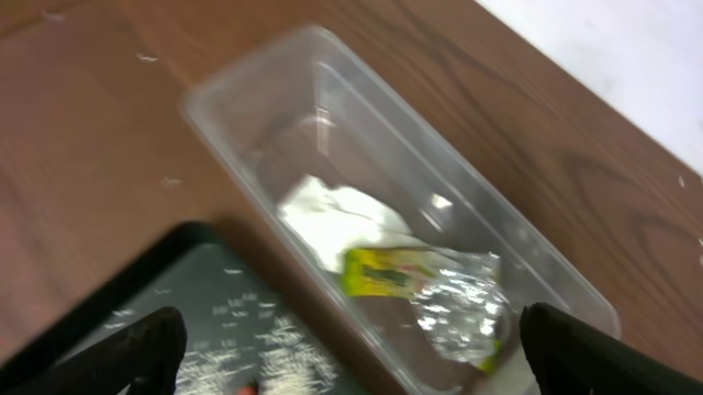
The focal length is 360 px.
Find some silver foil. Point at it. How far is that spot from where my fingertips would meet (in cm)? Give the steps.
Where the fingertips would meet: at (350, 324), depth ≈ 9.5 cm
Silver foil: at (459, 302), depth ≈ 30.4 cm
Forward = object depth − fingertip depth = 30.4 − 9.5 = 20.9 cm
Right of the fingertips ≈ 9.1 cm
Down from the fingertips ≈ 5.5 cm
Straight-line distance = √(forward² + right² + down²) = √(20.9² + 9.1² + 5.5²) = 23.4 cm
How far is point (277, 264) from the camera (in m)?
0.320
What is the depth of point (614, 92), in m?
0.405
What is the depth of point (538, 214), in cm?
36.2
